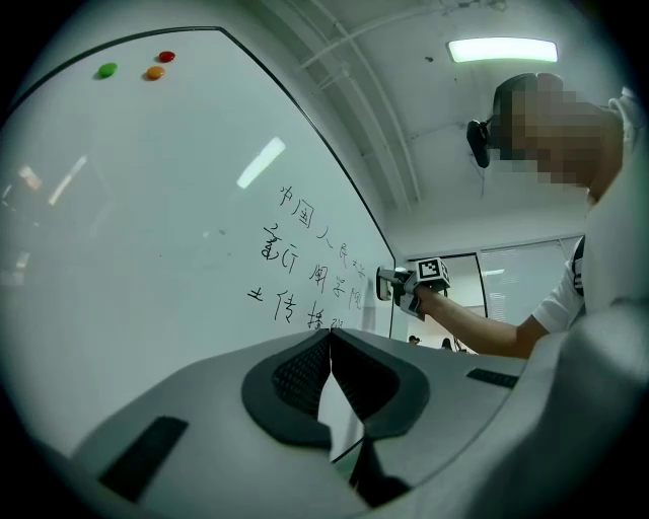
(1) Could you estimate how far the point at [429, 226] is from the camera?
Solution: ~2.02 m
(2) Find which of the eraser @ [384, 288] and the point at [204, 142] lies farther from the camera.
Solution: The eraser @ [384, 288]
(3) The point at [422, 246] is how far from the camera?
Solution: ~1.94 m
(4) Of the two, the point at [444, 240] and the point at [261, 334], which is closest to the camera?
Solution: The point at [261, 334]
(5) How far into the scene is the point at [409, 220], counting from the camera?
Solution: ~2.24 m
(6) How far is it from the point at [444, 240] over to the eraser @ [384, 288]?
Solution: ~2.01 m
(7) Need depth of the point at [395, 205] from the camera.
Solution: ~2.50 m
